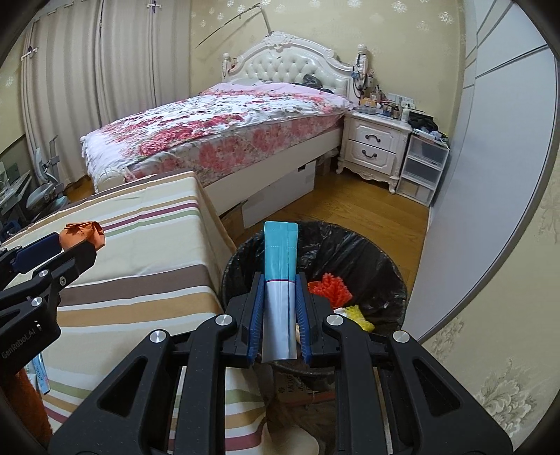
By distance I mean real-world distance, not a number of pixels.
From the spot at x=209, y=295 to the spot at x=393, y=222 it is 138.4 centimeters.
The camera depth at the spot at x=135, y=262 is 22.2 centimeters.
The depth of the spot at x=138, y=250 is 23.7 centimeters.
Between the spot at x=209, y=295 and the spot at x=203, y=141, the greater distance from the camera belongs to the spot at x=203, y=141.
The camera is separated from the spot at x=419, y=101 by 136.2 centimeters.
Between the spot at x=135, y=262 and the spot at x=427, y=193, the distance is 182.4 centimeters.
